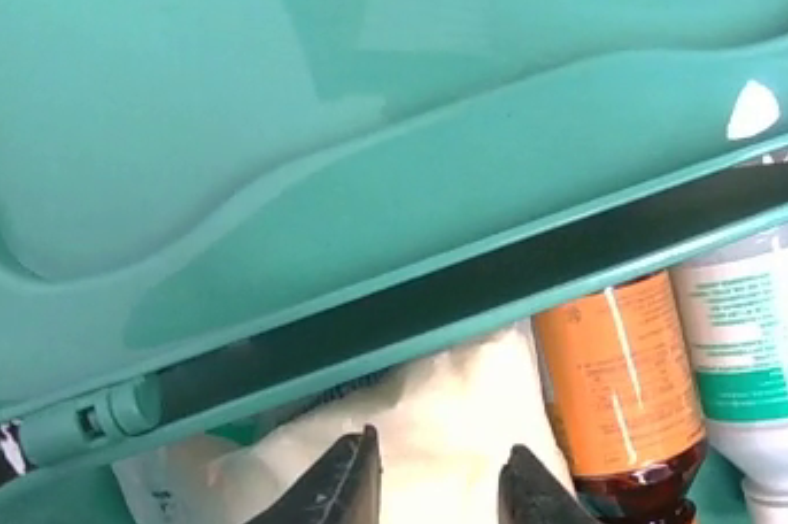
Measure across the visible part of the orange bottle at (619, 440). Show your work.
True span ≈ 3.8 cm
Opposite edges: (566, 454), (702, 420)
Span in pixels = sqrt((702 - 566)^2 + (454 - 420)^2) = 140 px
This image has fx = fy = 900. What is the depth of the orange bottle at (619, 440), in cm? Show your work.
Depth = focal length * true span / span in pixels = 900 * 3.8 / 140 = 24.4 cm
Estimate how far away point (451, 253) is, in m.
0.148
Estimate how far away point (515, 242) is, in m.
0.154
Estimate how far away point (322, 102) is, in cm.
16.9
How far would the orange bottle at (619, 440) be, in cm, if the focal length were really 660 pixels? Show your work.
Depth = focal length * true span / span in pixels = 660 * 3.8 / 140 = 17.9 cm
